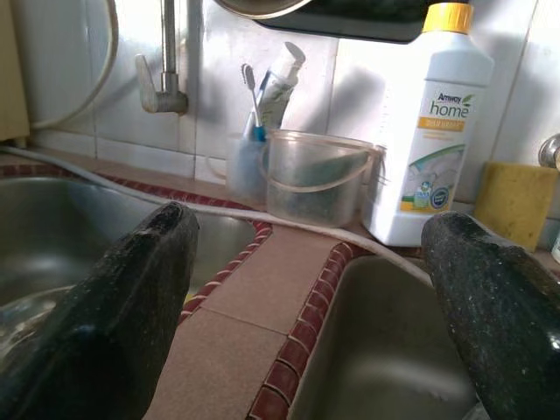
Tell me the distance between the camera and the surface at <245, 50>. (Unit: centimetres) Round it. 46 cm
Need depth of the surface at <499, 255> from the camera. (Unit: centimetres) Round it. 7 cm
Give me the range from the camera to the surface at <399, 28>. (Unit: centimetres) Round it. 37 cm
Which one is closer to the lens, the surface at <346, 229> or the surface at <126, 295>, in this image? the surface at <126, 295>
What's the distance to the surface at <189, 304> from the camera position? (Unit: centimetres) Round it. 24 cm
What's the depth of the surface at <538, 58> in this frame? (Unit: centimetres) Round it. 36 cm
